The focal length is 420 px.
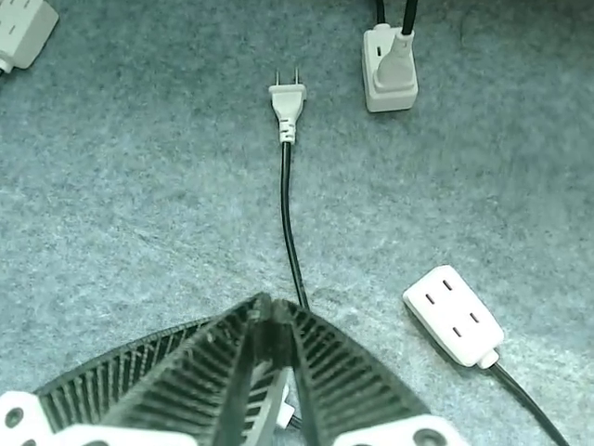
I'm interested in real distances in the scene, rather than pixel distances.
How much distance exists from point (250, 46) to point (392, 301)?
0.549ft

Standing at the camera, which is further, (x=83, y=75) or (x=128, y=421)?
(x=83, y=75)

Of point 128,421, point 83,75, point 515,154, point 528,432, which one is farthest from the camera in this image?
point 83,75

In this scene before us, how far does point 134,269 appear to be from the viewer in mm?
233

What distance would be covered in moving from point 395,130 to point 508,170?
6.4 cm

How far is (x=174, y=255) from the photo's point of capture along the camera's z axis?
0.765 feet

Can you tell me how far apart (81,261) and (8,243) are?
0.045m

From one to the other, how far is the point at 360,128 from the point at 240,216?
0.084 meters

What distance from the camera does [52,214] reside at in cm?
24.1

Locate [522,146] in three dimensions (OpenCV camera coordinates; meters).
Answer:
(0.118, -0.042, 0.229)

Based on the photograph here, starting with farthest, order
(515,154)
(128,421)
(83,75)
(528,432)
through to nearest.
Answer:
(83,75) → (515,154) → (528,432) → (128,421)

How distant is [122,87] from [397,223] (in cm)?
18.0

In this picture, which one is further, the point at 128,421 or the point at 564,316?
the point at 564,316

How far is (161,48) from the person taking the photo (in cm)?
25.1

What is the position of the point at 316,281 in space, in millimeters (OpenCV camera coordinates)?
(5, 31, 226)

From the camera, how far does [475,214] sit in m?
0.225

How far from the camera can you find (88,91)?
25.0 cm

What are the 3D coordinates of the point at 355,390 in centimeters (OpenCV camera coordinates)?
(1.0, 3.5, 8.7)

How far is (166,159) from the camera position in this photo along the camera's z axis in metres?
0.241

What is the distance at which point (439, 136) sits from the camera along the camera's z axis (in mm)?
233

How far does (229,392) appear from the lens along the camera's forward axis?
8.6 centimetres

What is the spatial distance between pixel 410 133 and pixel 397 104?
0.018 meters

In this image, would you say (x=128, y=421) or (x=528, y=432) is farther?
(x=528, y=432)
